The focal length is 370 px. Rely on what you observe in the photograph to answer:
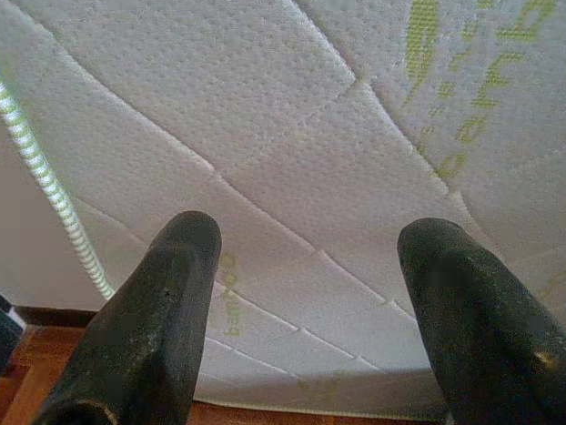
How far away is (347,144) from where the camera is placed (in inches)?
7.95

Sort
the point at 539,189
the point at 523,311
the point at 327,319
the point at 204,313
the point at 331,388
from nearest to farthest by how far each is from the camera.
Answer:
the point at 523,311
the point at 204,313
the point at 539,189
the point at 327,319
the point at 331,388

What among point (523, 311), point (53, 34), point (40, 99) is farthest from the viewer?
point (40, 99)

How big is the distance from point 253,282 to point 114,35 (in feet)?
0.723

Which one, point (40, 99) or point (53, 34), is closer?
point (53, 34)

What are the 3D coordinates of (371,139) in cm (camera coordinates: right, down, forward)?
(4.8, -3.9, 19.9)

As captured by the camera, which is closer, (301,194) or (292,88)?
(292,88)

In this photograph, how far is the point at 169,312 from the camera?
6.2cm

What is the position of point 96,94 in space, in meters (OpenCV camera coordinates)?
(-0.095, -0.061, 0.189)

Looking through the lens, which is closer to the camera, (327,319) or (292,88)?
(292,88)

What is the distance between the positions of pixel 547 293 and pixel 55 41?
0.395 m

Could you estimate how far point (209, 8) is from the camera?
154mm

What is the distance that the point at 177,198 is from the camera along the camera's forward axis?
247 millimetres

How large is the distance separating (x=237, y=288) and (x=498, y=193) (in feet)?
0.732

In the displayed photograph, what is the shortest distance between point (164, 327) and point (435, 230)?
66mm

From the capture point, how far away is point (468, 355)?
0.068 m

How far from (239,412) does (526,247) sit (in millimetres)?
589

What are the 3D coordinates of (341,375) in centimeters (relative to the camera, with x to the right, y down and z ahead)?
(8.1, 22.6, 51.1)

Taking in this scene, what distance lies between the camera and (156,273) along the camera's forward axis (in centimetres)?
6.9

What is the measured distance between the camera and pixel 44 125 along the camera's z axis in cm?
20.7

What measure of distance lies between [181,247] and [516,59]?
169 mm

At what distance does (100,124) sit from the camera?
204mm

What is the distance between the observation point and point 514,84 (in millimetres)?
171
